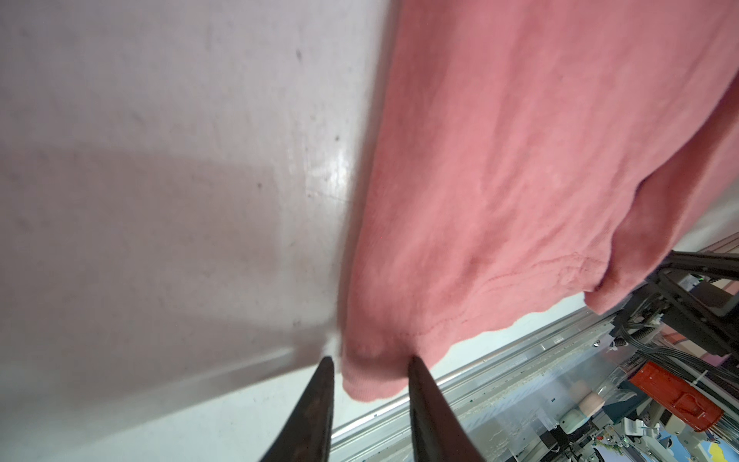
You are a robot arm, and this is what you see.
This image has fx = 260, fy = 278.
In camera coordinates, pixel (661, 400) has a depth of 541 mm.
Pixel (641, 79) sits 73 mm from the camera.
The depth gap between pixel (400, 304) and the farther pixel (661, 307) is 205 mm.
Looking at pixel (347, 385) and pixel (304, 233), the camera sits closer to pixel (304, 233).
The z-distance from the camera to pixel (413, 241) is 74 mm.
